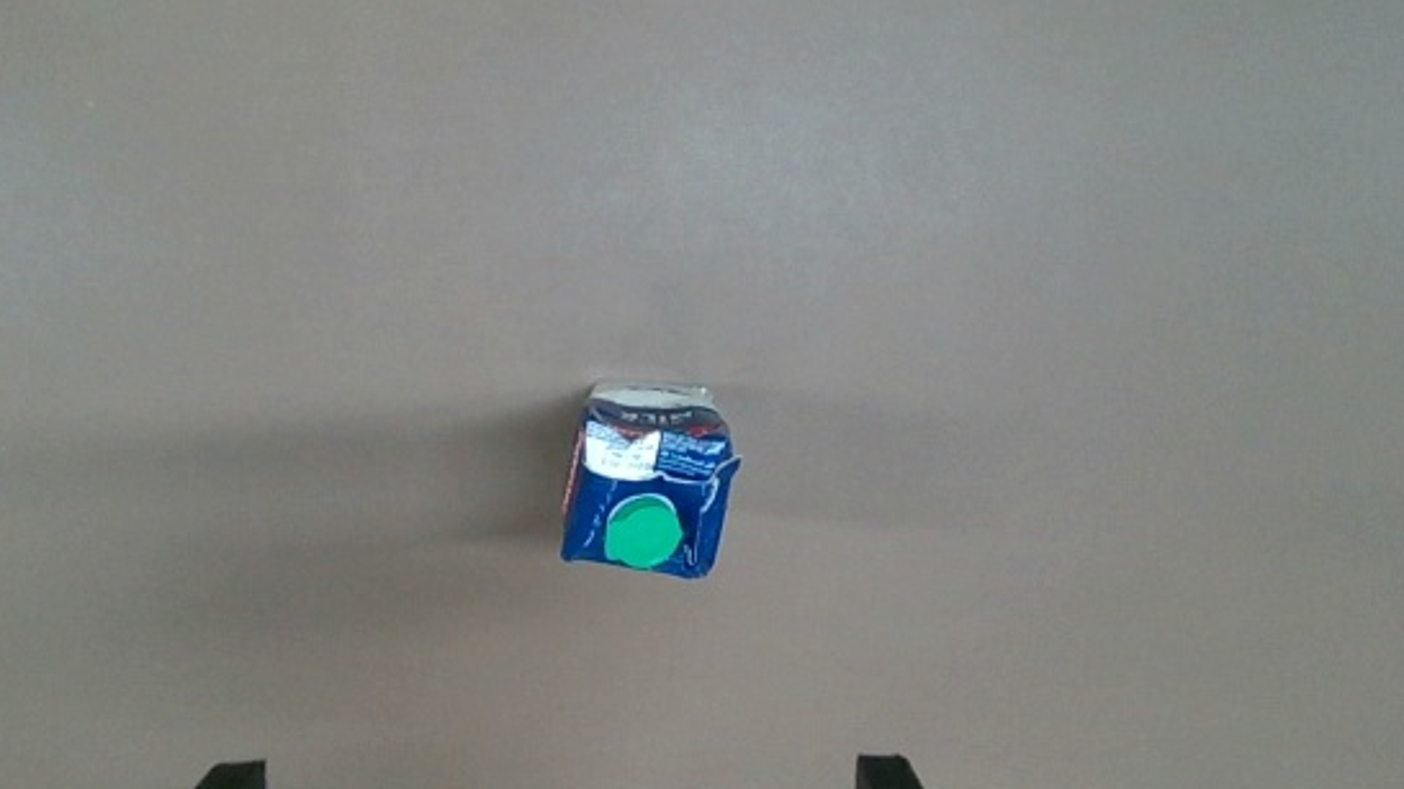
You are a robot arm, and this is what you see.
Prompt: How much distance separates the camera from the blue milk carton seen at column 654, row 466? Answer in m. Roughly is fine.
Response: 0.43 m.

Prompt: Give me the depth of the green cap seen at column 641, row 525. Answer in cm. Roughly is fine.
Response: 43 cm.

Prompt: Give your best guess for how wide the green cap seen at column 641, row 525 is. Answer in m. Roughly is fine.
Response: 0.03 m.

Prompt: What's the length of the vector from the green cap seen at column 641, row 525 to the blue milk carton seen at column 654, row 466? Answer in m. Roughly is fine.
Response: 0.03 m.

